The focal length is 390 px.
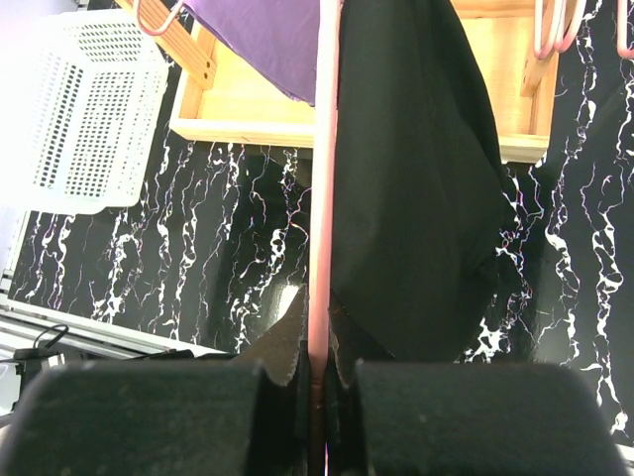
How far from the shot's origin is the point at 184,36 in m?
0.601

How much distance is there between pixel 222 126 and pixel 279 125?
10.1 cm

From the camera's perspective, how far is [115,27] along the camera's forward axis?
0.668 metres

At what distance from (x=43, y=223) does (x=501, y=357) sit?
2.753 feet

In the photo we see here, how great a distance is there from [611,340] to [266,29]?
0.529 meters

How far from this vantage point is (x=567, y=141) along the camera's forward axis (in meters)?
0.523

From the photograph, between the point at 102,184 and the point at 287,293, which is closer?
the point at 287,293

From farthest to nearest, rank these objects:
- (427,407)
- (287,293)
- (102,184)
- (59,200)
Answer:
(102,184) → (59,200) → (287,293) → (427,407)

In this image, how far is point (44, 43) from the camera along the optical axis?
706 mm

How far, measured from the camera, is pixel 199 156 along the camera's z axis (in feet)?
2.229

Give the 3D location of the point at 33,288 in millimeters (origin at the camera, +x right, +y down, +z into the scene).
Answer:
(-548, 87, 730)

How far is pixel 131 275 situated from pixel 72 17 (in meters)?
0.464

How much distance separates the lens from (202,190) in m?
0.666

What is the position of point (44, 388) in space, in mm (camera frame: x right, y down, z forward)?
(-24, 13, 33)

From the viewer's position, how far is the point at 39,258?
2.425ft

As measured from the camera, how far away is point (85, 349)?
0.672 m

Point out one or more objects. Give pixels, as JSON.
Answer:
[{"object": "black cloth", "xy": [415, 178]}]

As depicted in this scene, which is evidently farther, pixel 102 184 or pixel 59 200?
pixel 102 184
